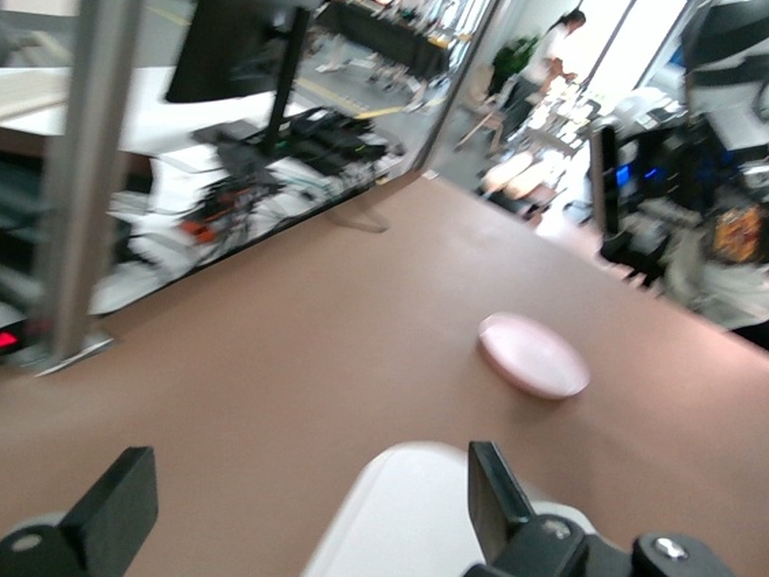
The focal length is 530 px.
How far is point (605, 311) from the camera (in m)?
1.188
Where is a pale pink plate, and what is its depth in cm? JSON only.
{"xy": [525, 350], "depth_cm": 87.6}
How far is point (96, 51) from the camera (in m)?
0.380
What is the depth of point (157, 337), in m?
0.613
